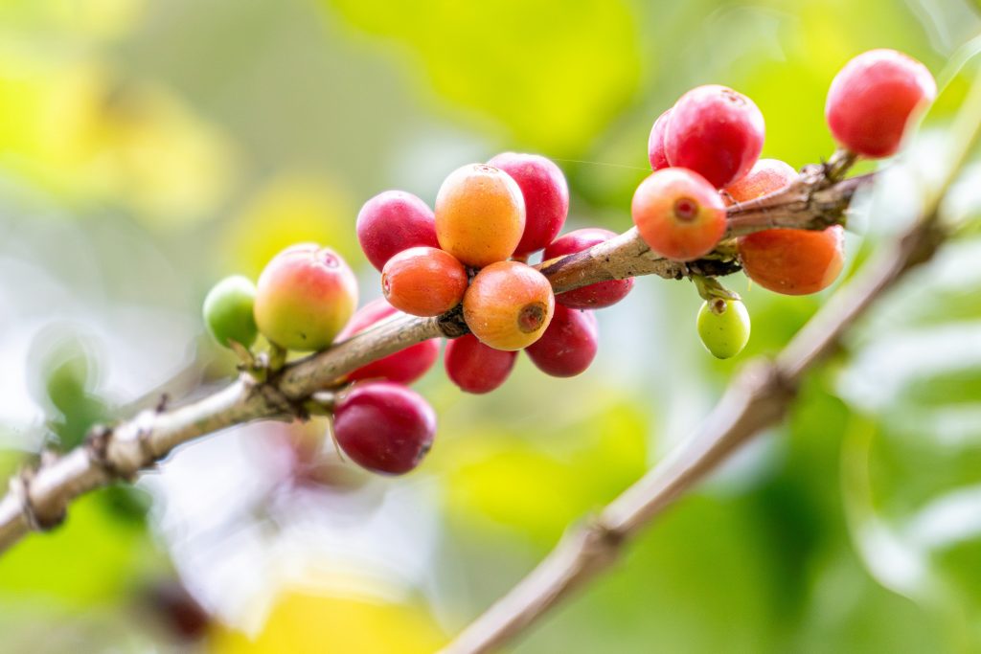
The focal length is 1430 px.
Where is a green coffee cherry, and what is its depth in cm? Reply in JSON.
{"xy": [232, 312], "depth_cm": 21.9}
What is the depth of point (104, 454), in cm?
23.7
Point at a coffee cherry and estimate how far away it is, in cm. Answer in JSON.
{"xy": [877, 101], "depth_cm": 16.6}
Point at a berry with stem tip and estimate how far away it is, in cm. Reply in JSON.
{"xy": [305, 297], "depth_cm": 20.1}
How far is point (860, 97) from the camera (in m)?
0.167
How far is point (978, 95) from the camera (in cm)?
22.4
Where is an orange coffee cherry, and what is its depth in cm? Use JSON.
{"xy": [480, 214], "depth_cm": 17.7}
